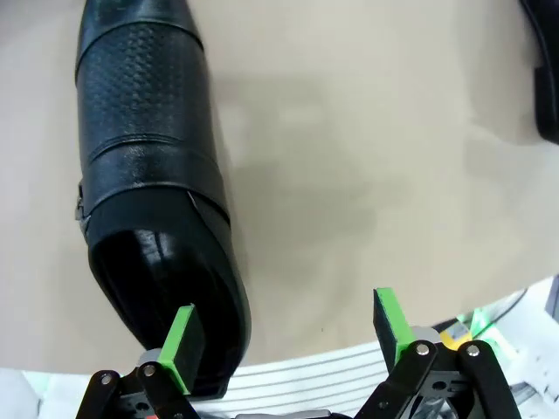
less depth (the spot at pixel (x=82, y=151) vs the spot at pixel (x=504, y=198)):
the spot at pixel (x=82, y=151)
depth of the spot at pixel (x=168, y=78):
140mm
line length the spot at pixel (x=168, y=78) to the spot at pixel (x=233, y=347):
141mm
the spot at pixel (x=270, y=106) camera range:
203mm
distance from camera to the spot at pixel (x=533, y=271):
294mm
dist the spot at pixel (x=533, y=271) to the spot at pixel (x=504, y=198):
130mm
